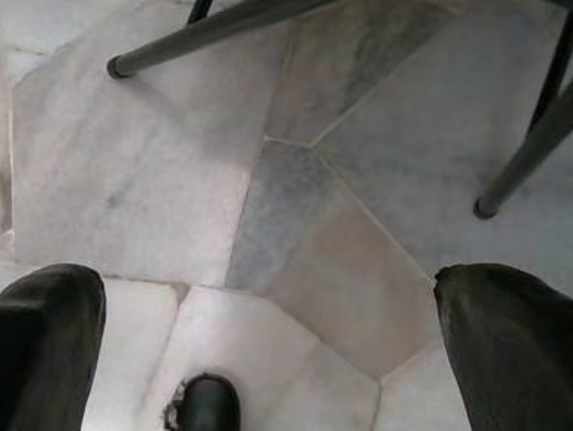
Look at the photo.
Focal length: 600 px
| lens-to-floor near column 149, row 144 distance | 67 centimeters |
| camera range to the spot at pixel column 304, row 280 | 66 centimeters |
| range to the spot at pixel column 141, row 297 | 64 centimeters |
